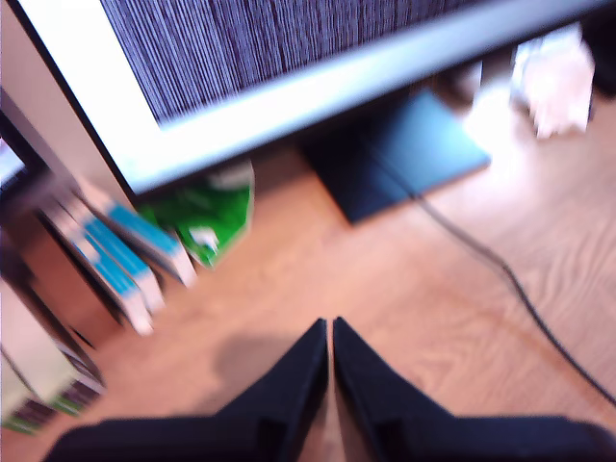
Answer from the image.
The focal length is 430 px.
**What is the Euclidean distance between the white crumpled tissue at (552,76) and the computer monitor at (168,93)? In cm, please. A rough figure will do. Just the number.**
44

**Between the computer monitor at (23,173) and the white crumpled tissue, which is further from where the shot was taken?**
white crumpled tissue

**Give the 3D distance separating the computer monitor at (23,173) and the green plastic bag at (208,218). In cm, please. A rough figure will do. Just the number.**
17

